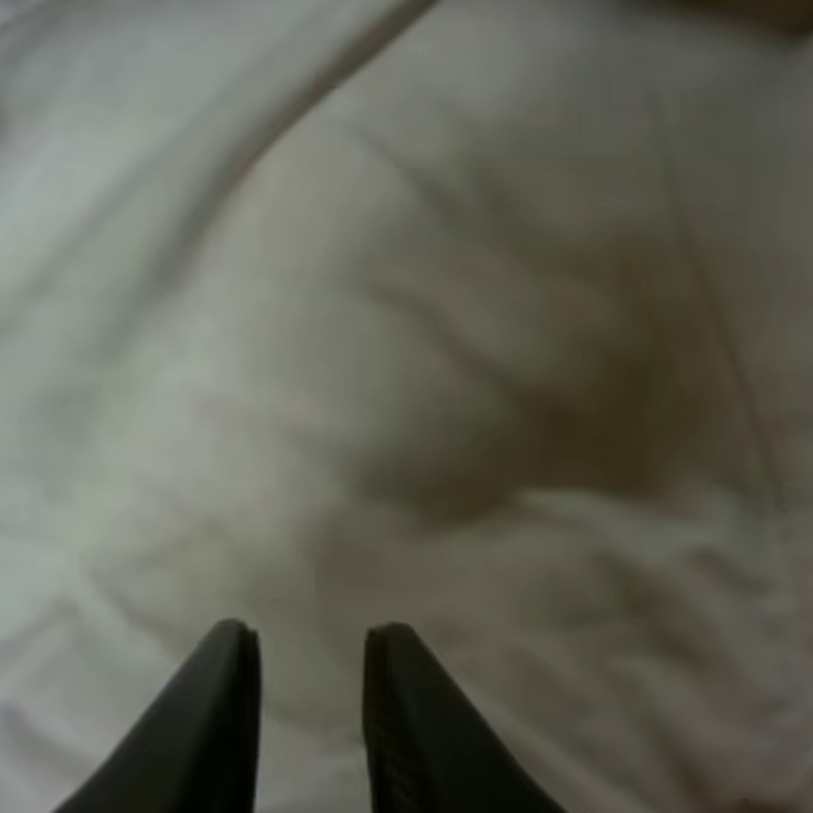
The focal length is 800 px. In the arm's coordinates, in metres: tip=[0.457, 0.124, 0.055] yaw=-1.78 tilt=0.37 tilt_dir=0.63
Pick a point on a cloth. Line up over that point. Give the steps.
Cloth: pixel (323, 284)
Where the gripper would land: (399, 496)
Gap right in the picture ≈ -0.016 m
Gap up in the picture ≈ 0.041 m
Picture right, in the arm's axes = (cos(yaw), sin(yaw)) = (cos(-1.78), sin(-1.78)) = (-0.208, -0.978)
Picture up, in the arm's axes = (-sin(yaw), cos(yaw)) = (0.978, -0.208)
Move = gap right · picture right + gap up · picture up = -0.016 · (-0.208, -0.978) + 0.041 · (0.978, -0.208) = (0.043, 0.007) m
Target = tip + move = (0.457, 0.124) + (0.043, 0.007) = (0.500, 0.131) m
Distance to move = √(0.043² + 0.007²) = 0.044 m
Lined up already (within 0.02 m)? 0.044 ≥ 0.02, so no
